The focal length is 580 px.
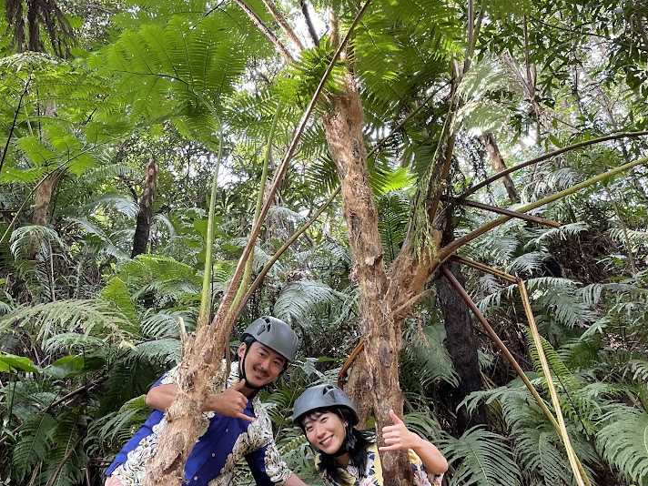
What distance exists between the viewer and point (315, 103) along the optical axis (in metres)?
1.74

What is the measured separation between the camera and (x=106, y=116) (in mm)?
2748

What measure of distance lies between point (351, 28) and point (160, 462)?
129 cm

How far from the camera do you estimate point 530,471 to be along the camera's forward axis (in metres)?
2.58

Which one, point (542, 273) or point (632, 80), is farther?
point (542, 273)

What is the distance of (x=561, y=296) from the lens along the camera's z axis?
3.80m

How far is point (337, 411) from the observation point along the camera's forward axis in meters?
2.10

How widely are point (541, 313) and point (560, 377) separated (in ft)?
4.51

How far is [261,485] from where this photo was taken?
7.37 feet

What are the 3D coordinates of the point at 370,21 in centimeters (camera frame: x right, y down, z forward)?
(15, -71, 196)

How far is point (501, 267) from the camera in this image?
4.40 m

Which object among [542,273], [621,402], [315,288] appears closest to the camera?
[621,402]

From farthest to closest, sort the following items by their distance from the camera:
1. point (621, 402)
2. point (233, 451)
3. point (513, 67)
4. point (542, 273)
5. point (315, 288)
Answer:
point (513, 67) → point (542, 273) → point (315, 288) → point (621, 402) → point (233, 451)

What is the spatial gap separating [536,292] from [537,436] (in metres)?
1.30

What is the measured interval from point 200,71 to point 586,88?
5187 millimetres

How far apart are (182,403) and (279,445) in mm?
1309

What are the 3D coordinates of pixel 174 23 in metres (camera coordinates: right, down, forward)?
(-0.58, -0.85, 2.27)

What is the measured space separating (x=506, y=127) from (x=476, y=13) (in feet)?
4.37

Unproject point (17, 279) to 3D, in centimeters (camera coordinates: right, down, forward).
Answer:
(-210, 25, 380)

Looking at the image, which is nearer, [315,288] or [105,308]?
[105,308]

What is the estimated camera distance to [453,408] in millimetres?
2985

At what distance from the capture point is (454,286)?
7.38ft

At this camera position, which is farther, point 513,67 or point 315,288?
point 513,67
